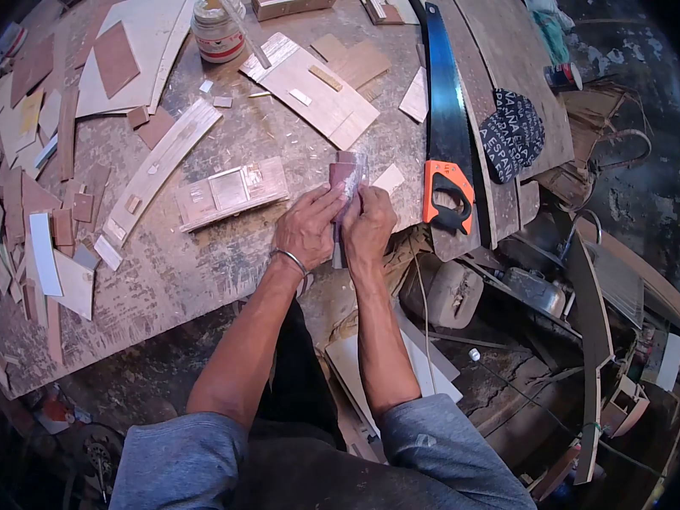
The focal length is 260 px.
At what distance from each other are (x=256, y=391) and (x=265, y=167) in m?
0.315

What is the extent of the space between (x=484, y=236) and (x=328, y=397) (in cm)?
53.8

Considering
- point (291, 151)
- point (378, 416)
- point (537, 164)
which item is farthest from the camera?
point (537, 164)

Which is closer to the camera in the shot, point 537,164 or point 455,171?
point 455,171

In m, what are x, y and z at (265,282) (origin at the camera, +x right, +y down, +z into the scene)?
(-0.107, 0.040, 0.366)

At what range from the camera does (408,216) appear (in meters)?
0.489

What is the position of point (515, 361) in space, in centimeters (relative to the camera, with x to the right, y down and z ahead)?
(93.2, 54.9, 106.6)

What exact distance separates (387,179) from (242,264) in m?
0.292

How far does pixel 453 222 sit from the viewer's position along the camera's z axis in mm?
497

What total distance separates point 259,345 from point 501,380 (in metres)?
1.231

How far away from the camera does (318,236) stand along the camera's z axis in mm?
380

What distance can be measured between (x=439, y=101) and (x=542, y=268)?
1031 mm

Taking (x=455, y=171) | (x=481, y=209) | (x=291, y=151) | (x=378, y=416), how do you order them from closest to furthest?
(x=378, y=416) → (x=291, y=151) → (x=455, y=171) → (x=481, y=209)

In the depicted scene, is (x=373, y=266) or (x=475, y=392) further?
(x=475, y=392)

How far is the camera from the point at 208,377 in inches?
8.57

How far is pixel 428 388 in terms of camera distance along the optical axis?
923 millimetres

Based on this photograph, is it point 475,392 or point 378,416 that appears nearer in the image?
point 378,416

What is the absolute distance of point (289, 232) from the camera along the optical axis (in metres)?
0.378

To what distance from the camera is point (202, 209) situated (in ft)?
1.183

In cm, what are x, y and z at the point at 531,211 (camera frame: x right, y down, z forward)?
(55.7, -13.1, 60.4)

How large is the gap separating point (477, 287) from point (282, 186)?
1.021 metres

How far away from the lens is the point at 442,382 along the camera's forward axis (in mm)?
896

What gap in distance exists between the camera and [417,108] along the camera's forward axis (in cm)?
43.3
